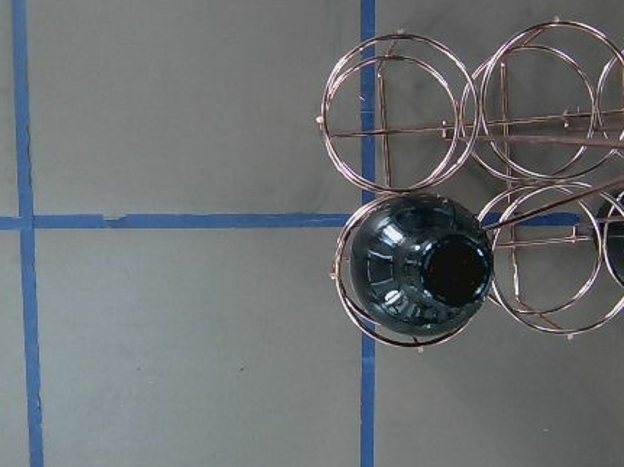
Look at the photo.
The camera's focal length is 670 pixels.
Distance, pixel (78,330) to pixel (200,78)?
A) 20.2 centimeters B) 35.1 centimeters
A
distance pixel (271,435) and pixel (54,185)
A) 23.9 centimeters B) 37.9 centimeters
A
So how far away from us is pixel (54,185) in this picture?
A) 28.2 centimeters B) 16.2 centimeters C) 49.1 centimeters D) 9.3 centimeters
C
